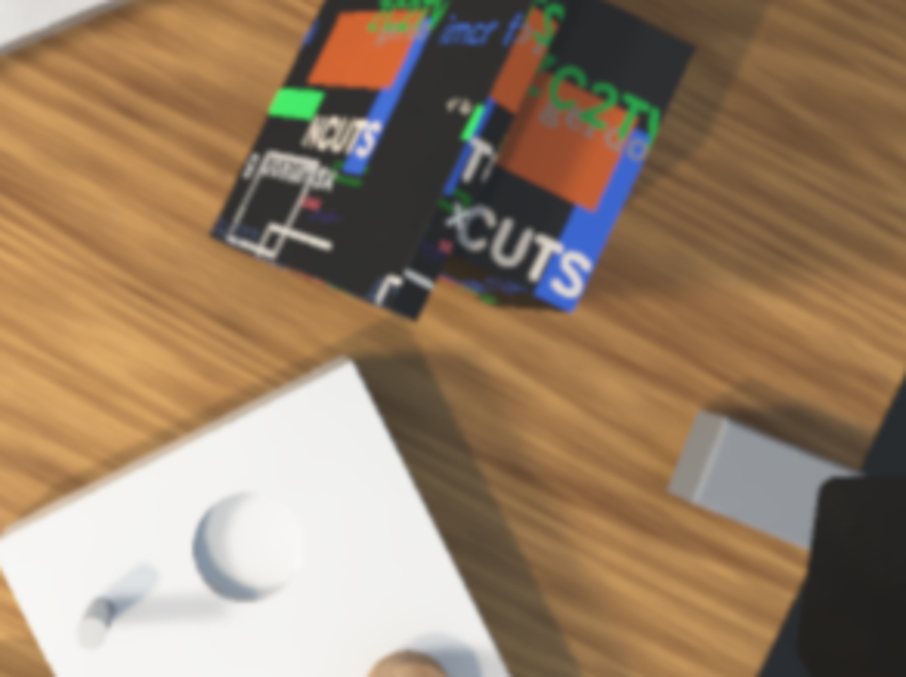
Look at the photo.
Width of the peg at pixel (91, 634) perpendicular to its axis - 0.9 cm
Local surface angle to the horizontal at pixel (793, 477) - 0 deg
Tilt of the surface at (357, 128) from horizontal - 66 deg
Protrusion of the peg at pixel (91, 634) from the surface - 2.3 cm
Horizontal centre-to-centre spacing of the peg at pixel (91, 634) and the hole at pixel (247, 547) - 4.6 cm
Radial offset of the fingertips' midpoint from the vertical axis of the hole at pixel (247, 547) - 5.3 cm
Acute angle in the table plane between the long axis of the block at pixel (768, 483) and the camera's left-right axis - 22 deg
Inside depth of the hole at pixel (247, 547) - 0.7 cm
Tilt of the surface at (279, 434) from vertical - 90 deg
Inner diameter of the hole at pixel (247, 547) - 3.3 cm
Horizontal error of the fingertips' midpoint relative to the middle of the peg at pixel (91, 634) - 8.5 cm
